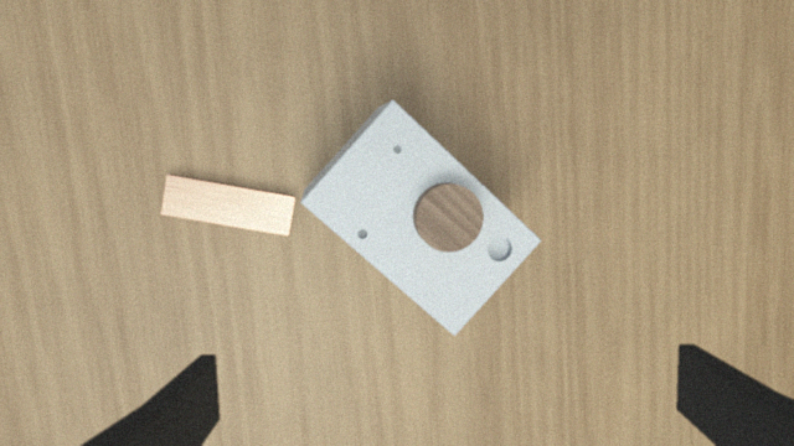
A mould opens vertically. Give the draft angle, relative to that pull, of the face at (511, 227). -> 90°.
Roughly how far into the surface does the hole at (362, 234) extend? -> 5 millimeters.
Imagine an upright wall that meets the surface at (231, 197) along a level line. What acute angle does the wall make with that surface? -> 90°.
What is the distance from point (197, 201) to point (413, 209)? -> 135 millimeters.
